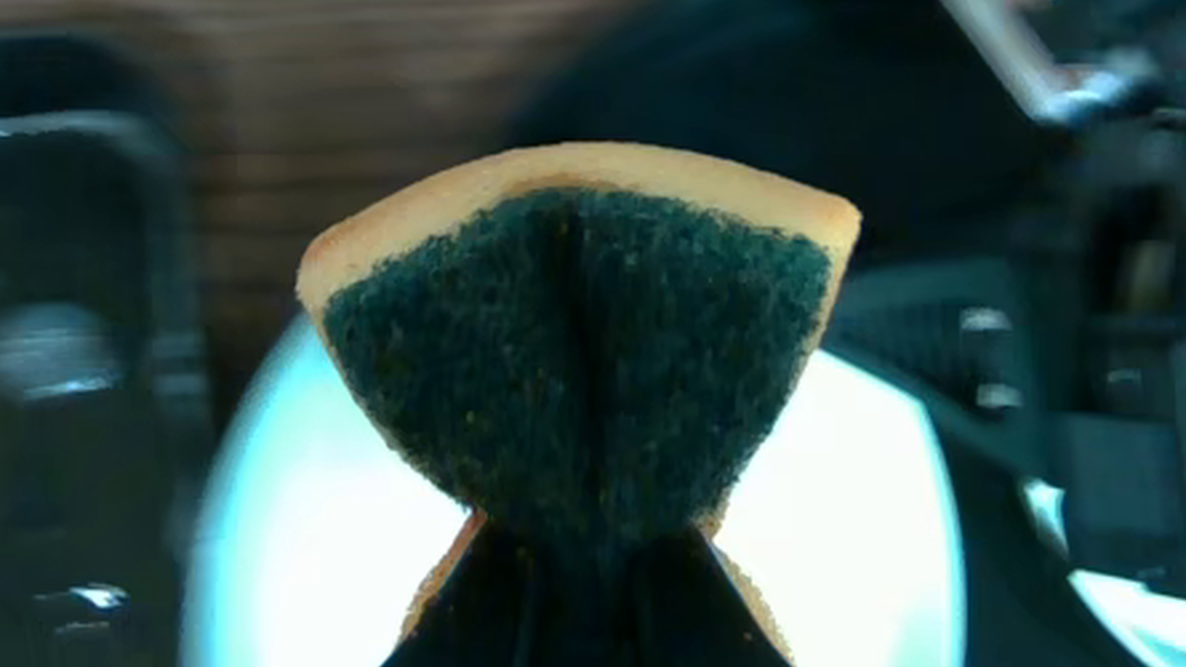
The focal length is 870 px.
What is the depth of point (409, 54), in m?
0.245
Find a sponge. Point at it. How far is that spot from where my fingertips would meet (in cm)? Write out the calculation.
Where the fingertips would meet: pixel (577, 517), depth: about 9.5 cm
Sponge: pixel (569, 302), depth: about 8.1 cm
Ahead = object depth - fingertip depth = 8.1 - 9.5 = -1.4 cm
Right of the fingertips: about -0.1 cm
Down from the fingertips: about -2.5 cm
Total distance = sqrt(ahead^2 + right^2 + down^2) = sqrt((-1.4)^2 + (-0.1)^2 + (-2.5)^2) = 2.9 cm
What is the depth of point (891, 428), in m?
0.243
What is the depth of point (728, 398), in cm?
7.9
